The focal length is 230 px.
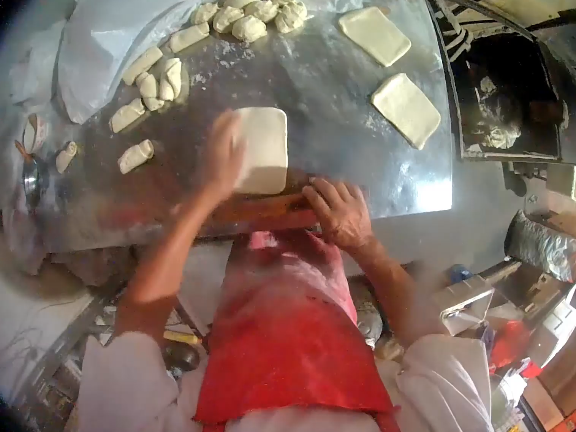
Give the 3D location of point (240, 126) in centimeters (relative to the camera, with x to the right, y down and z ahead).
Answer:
(-9.4, -17.2, 42.0)

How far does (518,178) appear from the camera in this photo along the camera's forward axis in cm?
107.8

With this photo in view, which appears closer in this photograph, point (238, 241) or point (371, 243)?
point (371, 243)

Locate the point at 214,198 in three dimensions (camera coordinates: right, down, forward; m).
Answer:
(-0.115, -0.028, 0.351)

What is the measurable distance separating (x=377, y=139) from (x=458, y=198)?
1.456 meters

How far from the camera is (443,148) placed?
43.9cm

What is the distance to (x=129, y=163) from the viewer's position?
41.6cm

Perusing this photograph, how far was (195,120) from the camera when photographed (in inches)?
17.39

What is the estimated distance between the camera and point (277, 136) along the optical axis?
432mm

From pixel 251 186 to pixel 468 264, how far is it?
1.672m

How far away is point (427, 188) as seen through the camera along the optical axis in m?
0.470

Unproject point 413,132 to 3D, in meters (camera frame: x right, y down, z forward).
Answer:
(0.270, -0.184, 0.431)

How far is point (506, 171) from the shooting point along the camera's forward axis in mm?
1107

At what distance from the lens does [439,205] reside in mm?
481

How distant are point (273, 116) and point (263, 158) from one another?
8.4 cm

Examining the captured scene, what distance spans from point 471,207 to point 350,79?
1.677m

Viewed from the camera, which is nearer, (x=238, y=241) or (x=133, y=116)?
(x=133, y=116)

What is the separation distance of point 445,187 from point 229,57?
22.59 inches

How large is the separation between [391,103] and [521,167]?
5.224 ft

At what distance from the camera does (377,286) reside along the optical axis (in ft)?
1.265
